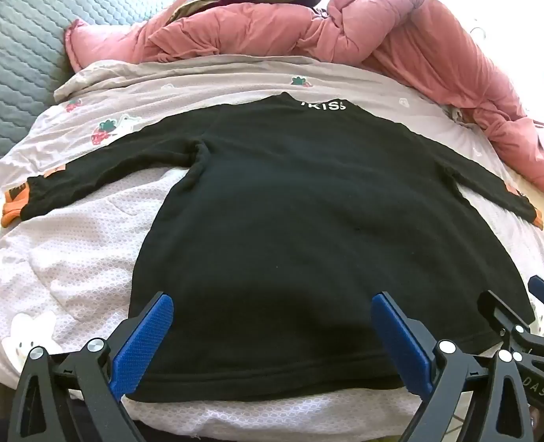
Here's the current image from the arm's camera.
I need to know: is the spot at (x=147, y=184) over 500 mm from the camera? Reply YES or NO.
NO
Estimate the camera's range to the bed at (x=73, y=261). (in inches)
6.3 in
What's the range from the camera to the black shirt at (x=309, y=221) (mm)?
218 mm
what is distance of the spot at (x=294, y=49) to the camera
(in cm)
56.2 cm
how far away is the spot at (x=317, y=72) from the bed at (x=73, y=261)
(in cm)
65.1 cm
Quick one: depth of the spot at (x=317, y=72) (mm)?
552 mm
